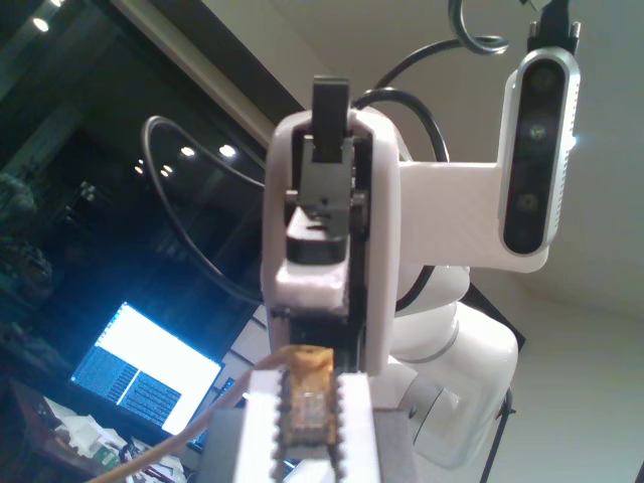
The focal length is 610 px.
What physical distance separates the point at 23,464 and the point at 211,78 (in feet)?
6.42

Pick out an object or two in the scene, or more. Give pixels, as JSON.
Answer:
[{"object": "plug", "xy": [303, 401]}]

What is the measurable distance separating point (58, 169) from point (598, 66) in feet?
8.04

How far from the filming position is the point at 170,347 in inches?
87.12

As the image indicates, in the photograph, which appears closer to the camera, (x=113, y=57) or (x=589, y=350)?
(x=113, y=57)

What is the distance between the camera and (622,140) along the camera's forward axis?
2.36m

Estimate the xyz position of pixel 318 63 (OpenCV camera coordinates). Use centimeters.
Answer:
(-2.3, -87.3, 295.2)

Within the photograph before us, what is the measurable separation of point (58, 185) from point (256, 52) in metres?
1.20

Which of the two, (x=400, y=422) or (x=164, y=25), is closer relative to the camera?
(x=400, y=422)

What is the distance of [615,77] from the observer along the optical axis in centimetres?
212.2

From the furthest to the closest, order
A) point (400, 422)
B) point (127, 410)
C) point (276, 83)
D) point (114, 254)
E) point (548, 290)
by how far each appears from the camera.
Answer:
1. point (548, 290)
2. point (114, 254)
3. point (276, 83)
4. point (127, 410)
5. point (400, 422)

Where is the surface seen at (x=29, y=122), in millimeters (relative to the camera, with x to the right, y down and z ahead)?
(-1404, -592, 2962)

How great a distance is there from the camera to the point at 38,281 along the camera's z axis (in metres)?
3.04

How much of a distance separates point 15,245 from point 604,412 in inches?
121.82

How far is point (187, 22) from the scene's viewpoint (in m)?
2.81

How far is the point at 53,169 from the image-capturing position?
305.2 cm

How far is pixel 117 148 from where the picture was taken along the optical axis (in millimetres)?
3151

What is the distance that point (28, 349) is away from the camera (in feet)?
9.17
